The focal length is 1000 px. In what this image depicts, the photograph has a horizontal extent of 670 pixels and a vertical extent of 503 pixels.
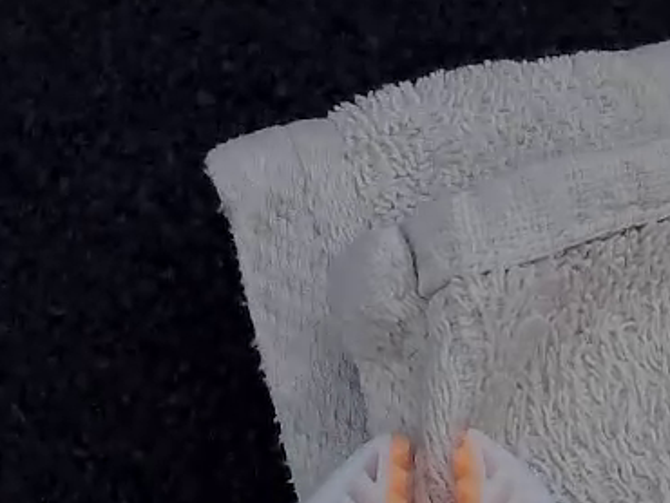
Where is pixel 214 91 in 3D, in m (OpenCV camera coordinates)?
(-0.021, -0.027, 0.168)

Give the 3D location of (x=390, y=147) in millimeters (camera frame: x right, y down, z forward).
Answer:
(8, -16, 151)

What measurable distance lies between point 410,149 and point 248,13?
43mm

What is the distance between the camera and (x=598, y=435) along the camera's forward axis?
135mm

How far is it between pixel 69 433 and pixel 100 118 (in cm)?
5.3

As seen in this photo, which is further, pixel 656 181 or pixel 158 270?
pixel 158 270

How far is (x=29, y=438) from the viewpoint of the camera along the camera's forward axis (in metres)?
0.15

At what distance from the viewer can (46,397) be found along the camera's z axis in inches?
6.12

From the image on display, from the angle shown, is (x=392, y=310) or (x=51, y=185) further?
(x=51, y=185)

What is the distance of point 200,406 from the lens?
156 mm

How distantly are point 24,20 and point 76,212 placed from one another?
4.0 centimetres

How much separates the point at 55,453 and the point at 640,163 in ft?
0.33

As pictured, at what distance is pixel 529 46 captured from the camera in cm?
17.1

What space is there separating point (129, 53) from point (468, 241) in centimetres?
7.4

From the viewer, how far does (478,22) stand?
0.564 ft

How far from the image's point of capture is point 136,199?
0.16m

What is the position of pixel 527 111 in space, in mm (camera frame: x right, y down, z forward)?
(30, -22, 154)

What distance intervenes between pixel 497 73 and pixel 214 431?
74 millimetres

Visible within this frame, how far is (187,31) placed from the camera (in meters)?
0.17

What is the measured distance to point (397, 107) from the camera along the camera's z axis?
155mm
